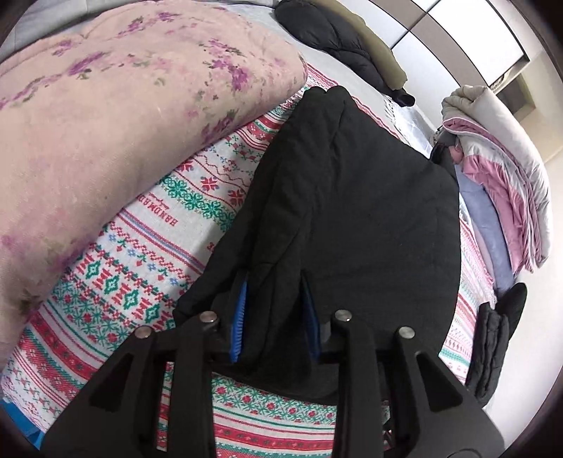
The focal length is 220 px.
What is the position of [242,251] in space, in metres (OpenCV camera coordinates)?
(-0.017, 0.016, 0.126)

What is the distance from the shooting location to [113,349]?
3.37 inches

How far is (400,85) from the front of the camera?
0.56m

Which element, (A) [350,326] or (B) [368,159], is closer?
(A) [350,326]

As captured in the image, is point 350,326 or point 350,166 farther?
point 350,166

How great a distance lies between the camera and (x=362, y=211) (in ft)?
0.57

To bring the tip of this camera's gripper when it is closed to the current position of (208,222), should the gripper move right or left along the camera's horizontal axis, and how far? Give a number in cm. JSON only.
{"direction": "left", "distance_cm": 4.5}

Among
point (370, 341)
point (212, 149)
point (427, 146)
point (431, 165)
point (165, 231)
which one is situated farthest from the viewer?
point (427, 146)

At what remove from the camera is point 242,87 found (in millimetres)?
145

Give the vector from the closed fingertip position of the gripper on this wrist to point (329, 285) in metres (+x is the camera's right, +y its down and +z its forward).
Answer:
(0.041, 0.009, 0.012)

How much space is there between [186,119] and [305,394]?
0.17 m

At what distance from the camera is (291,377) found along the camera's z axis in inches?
3.59

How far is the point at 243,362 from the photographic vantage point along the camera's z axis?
0.298 ft

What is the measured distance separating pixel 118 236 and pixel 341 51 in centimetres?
78.5

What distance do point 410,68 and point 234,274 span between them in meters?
2.13

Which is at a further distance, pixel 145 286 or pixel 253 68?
pixel 253 68

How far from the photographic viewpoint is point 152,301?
111 mm

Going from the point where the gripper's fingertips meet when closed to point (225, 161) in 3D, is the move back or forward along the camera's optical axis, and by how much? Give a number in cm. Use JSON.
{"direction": "forward", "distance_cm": 4.5}

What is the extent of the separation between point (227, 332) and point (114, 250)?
9.4cm

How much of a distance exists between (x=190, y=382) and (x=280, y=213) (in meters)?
0.10

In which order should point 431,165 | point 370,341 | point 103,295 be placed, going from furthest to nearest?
point 431,165 > point 103,295 > point 370,341

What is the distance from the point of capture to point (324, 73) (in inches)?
16.81

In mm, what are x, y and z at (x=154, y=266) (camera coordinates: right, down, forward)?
(-73, 27, 120)

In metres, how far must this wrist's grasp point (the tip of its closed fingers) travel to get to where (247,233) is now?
0.03

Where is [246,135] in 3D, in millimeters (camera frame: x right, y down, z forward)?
(-25, -87, 201)

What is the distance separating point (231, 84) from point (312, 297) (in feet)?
0.49

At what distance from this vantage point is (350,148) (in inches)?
7.26
